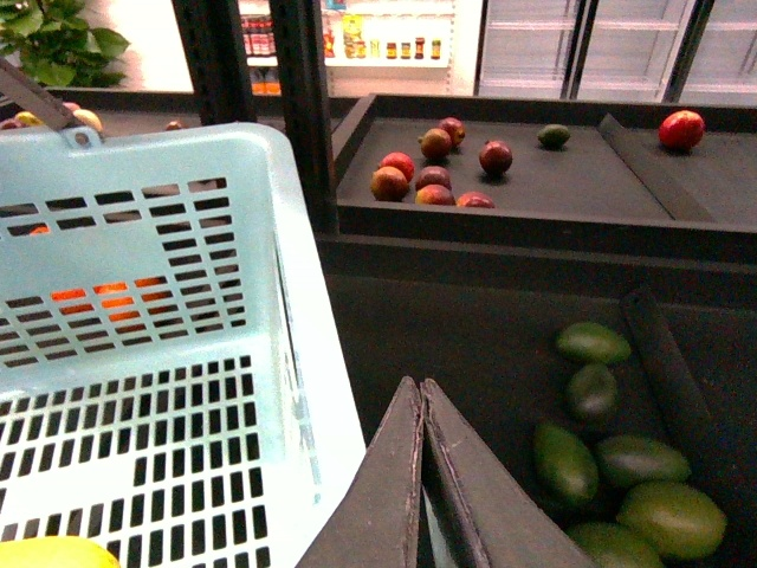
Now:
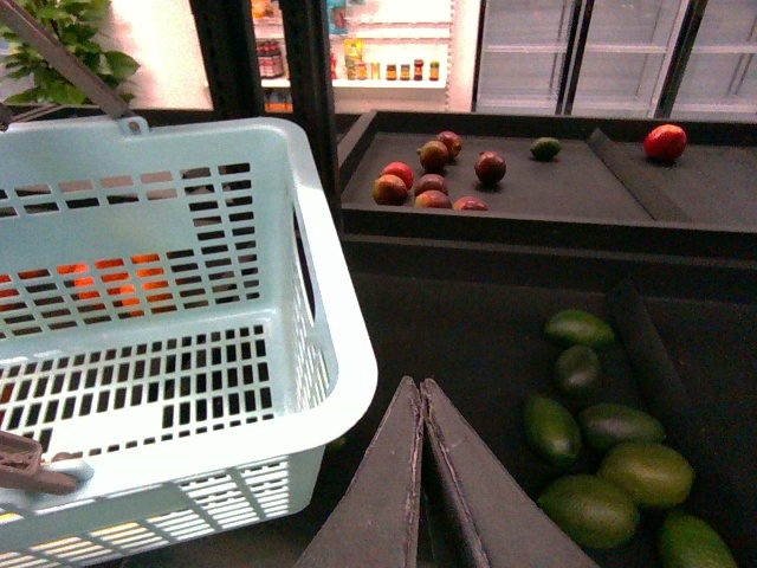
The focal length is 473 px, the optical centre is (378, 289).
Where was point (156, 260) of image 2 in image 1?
[123, 290]
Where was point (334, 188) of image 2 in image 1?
[328, 184]
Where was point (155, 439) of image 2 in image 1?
[125, 501]
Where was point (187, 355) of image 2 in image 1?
[164, 394]
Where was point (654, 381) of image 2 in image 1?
[676, 405]
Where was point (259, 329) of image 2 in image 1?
[246, 361]
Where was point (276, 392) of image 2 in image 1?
[264, 439]
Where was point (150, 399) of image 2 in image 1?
[121, 449]
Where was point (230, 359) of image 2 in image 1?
[212, 398]
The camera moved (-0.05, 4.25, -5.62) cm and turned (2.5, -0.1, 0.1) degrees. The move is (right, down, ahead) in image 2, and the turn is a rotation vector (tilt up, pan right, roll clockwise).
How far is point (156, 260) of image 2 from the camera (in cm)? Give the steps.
Same point in image 1: (123, 290)
Lens distortion: small
Without the rotation = (123, 290) rotated by (-2.5, 0.1, -0.1) degrees = (124, 311)
Shift in y = 311 - 260 = 51 px
Pixels from centre = 311 - 289 = 22 px
Depth = (focal length · move down - pixels from centre · move ahead) / shift = (473 · 4.25 - 22 · (-5.62)) / 51 = (2010.25 - (-123.64)) / 51 = 2133.89 / 51 = 41.8 cm
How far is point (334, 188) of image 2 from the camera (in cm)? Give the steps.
Same point in image 1: (328, 184)
Lens distortion: small
Without the rotation = (328, 184) rotated by (-2.5, 0.1, -0.1) degrees = (329, 206)
Shift in y = 206 - 188 = 18 px
Pixels from centre = 206 - 289 = -83 px
Depth = (focal length · move down - pixels from centre · move ahead) / shift = (473 · 4.25 - (-83) · (-5.62)) / 18 = (2010.25 - 466.46) / 18 = 1543.79 / 18 = 85.8 cm
